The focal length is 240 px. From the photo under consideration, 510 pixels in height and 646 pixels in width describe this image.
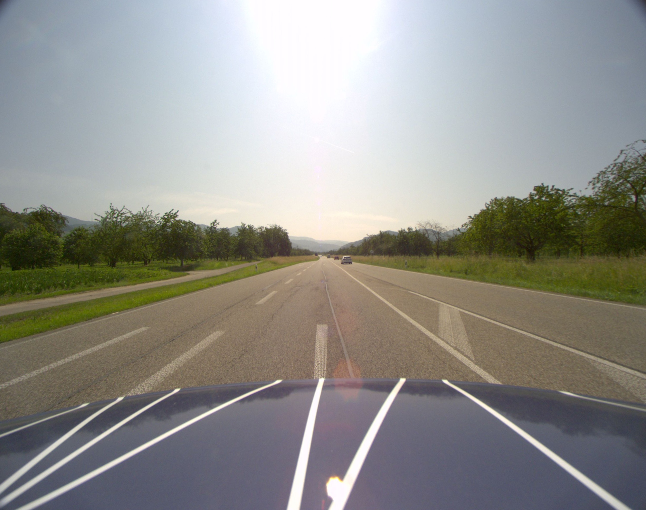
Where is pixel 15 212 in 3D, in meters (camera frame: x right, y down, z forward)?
(-44.79, -6.12, 34.84)

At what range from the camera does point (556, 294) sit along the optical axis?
8603 millimetres

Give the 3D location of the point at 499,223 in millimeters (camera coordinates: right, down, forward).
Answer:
(15042, -2689, 20625)

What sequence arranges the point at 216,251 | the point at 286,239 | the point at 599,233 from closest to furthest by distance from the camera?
the point at 599,233, the point at 216,251, the point at 286,239

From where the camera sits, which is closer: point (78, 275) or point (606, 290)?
point (606, 290)

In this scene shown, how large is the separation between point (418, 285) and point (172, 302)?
11.2 meters

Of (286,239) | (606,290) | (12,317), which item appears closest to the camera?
(12,317)

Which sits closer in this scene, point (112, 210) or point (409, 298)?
point (409, 298)

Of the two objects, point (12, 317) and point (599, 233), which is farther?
point (599, 233)

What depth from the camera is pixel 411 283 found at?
1336cm

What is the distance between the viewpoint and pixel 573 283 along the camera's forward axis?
10321mm

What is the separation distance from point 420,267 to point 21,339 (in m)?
25.6

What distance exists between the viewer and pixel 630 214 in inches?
761

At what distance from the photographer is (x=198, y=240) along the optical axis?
33818mm

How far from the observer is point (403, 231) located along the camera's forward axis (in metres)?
64.1

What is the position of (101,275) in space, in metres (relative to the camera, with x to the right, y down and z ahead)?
(-16.68, 1.56, 17.97)

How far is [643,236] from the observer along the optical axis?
23753 mm

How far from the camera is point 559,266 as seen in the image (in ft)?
39.1

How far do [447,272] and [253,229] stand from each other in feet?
166

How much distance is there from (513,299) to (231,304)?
9.75 meters

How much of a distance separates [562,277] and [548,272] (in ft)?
2.19

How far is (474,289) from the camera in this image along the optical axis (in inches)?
411

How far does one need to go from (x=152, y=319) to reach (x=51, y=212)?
53583 millimetres
